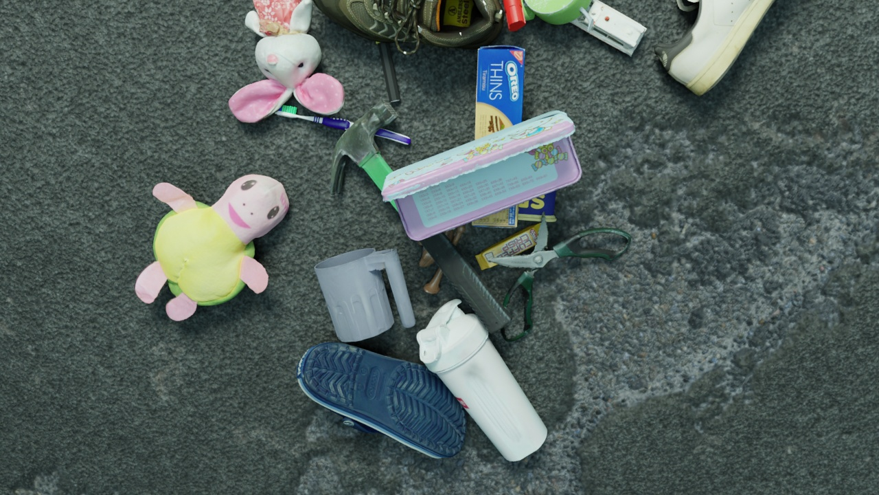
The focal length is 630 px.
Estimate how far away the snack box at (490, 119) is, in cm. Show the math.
Edge pixels: (501, 46), (493, 227)
Real size across the view ≈ 21.5 cm
Size in pixels = sqrt((501 - 493)^2 + (227 - 46)^2) = 181 px
Distance = focal length * real size / size in pixels = 630 * 21.5 / 181 = 74.8 cm
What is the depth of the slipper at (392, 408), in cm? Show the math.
Edge pixels: (301, 358), (466, 432)
Real size across the view ≈ 24.7 cm
Size in pixels = sqrt((466 - 301)^2 + (432 - 358)^2) = 181 px
Distance = focal length * real size / size in pixels = 630 * 24.7 / 181 = 86.0 cm
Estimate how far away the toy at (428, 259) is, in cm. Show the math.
Edge pixels: (461, 226), (432, 294)
Real size across the view ≈ 9.9 cm
Size in pixels = sqrt((461 - 432)^2 + (294 - 226)^2) = 74 px
Distance = focal length * real size / size in pixels = 630 * 9.9 / 74 = 84.3 cm
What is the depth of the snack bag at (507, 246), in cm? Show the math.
Edge pixels: (477, 262), (538, 233)
Real size across the view ≈ 9.0 cm
Size in pixels = sqrt((538 - 477)^2 + (262 - 233)^2) = 68 px
Distance = focal length * real size / size in pixels = 630 * 9.0 / 68 = 83.4 cm
